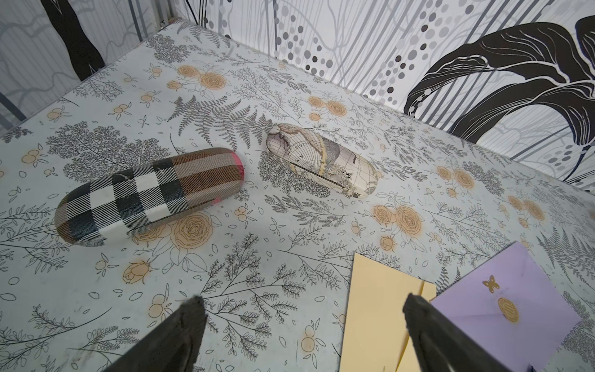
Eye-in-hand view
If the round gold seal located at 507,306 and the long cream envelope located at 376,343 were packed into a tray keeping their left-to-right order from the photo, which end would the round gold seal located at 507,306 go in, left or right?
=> right
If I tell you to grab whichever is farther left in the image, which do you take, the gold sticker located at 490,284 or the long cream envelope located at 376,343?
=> the long cream envelope
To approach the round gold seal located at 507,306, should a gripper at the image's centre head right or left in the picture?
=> right
